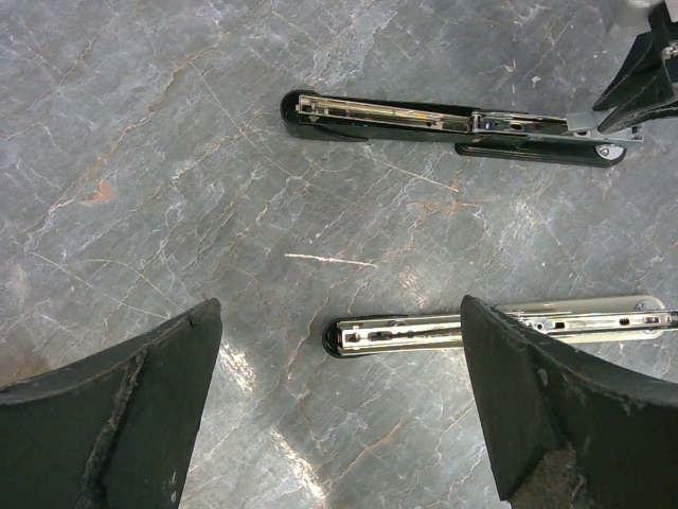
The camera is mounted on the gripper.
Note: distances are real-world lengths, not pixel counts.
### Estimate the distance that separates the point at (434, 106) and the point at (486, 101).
2.4 inches

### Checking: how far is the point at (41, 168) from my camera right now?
11.0 inches

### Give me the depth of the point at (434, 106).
12.0 inches

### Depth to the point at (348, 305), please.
12.1 inches

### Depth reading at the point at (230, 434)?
11.3 inches

